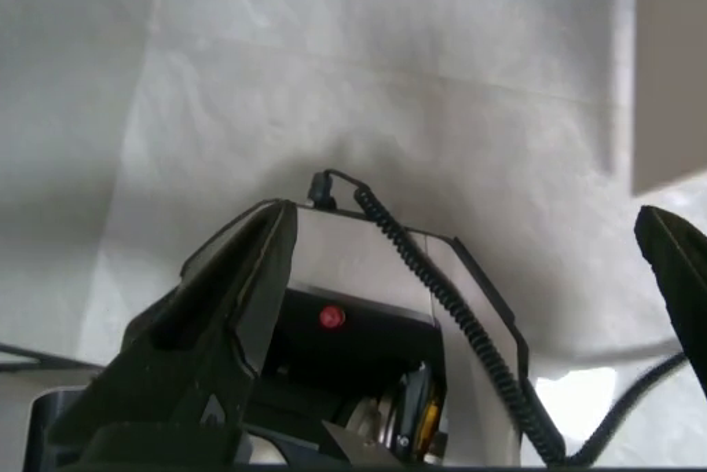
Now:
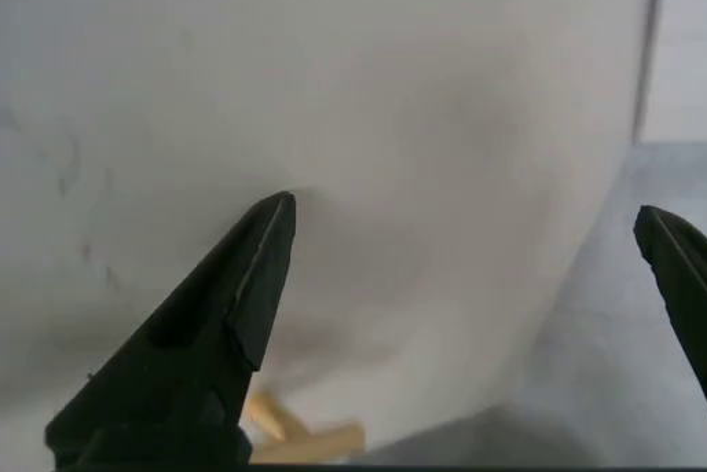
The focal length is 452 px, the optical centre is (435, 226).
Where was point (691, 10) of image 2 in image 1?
out of view
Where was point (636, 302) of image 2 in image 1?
[597, 94]
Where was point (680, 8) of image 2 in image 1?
out of view
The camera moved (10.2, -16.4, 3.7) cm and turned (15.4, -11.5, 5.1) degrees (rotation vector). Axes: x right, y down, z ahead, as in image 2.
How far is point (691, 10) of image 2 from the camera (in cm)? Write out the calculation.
Same point in image 1: out of view, so can't triangulate
Estimated depth ≈ 37.9 cm
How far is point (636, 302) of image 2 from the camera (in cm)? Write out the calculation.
Same point in image 1: (597, 94)
Lens distortion: small
Corrected for the turn = (597, 94) rotated by (-15.4, 11.5, -5.1) degrees = (690, 195)
Disparity in y = 195 - 302 = -107 px
Pixels from centre = 195 - 226 = -31 px
Depth = (focal length × move down - pixels from centre × move ahead) / disparity = (452 × (-16.4) - (-31) × 3.7) / (-107) = (-7412.8 - (-114.7)) / (-107) = -7298.1 / (-107) = 68.2 cm
